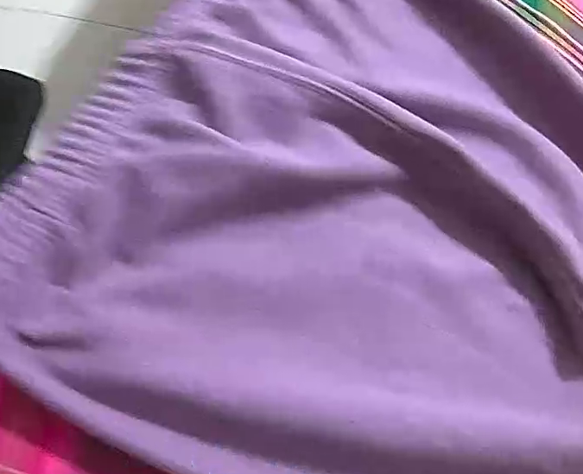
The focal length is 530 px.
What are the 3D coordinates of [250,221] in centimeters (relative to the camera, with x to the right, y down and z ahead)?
(-1.7, -0.7, 21.9)

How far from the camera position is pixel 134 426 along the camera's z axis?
0.564 ft

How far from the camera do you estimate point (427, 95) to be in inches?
10.91

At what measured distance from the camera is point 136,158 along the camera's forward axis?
20.7 centimetres

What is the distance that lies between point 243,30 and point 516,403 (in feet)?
0.73

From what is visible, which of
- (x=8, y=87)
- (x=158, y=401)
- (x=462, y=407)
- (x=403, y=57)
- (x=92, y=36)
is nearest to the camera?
(x=158, y=401)

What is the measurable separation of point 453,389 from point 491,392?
0.071 feet

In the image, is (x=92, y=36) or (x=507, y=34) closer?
(x=507, y=34)

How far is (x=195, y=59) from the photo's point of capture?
0.764ft

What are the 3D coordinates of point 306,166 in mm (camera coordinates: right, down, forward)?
(6, -31, 230)

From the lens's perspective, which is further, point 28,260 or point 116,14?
point 116,14

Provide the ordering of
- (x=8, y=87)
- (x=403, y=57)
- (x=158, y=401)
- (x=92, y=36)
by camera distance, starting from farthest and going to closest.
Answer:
(x=92, y=36) > (x=8, y=87) > (x=403, y=57) > (x=158, y=401)

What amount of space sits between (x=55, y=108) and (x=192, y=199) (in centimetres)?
84.6

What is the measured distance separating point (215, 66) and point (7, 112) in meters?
0.39

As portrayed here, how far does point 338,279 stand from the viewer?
0.728 feet

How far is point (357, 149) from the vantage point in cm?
24.3

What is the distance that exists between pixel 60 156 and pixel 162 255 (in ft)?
0.20

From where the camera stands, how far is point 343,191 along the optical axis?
0.24 metres

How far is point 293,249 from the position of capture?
0.22m

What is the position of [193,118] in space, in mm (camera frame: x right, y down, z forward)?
(-41, -52, 223)

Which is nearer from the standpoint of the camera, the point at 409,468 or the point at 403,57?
the point at 409,468

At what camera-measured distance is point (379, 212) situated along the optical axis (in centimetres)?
24.2

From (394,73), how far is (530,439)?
0.20 meters
